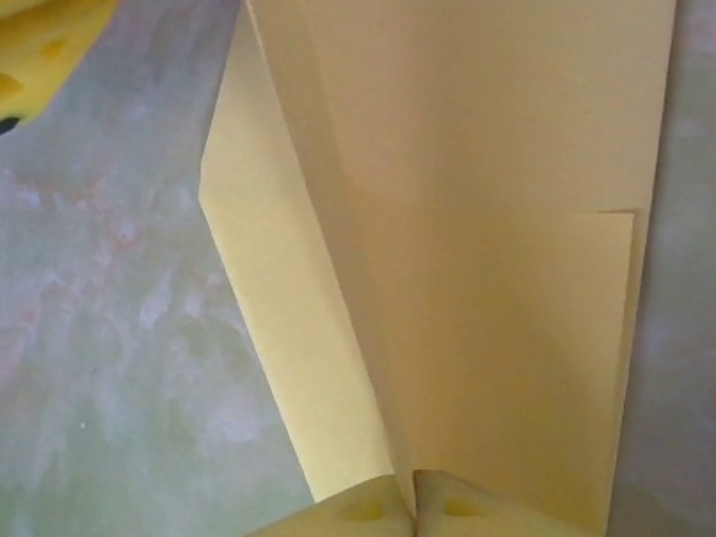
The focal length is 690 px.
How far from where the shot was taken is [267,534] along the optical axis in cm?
7.7

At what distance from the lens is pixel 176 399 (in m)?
0.149

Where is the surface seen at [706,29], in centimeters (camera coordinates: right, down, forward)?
(4.4, -3.0, 8.3)

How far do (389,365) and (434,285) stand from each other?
1.5 cm

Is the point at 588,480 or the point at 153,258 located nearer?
the point at 588,480

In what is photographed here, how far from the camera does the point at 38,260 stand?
204 millimetres

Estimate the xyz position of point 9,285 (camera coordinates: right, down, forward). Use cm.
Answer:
(-10.5, 0.5, 21.5)

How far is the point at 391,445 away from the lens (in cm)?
10.0

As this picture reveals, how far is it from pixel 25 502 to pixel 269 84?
13.0 centimetres

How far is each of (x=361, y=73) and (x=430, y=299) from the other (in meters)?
0.044

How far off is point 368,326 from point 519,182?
34 mm

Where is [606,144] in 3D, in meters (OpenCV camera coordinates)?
(0.033, -0.016, 0.089)

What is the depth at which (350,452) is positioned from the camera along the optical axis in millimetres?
115

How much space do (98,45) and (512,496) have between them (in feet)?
0.557

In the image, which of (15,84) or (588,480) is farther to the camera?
(15,84)

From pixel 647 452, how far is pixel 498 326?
0.084 ft

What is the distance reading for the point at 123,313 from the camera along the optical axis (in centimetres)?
16.8

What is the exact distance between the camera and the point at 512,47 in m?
0.100

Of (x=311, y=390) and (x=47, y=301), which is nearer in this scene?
(x=311, y=390)

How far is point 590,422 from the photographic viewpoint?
8.7 cm

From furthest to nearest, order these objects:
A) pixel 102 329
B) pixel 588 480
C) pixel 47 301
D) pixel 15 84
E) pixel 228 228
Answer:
pixel 47 301, pixel 102 329, pixel 228 228, pixel 15 84, pixel 588 480

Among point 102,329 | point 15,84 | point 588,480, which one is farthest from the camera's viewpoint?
point 102,329

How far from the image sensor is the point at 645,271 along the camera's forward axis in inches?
3.32
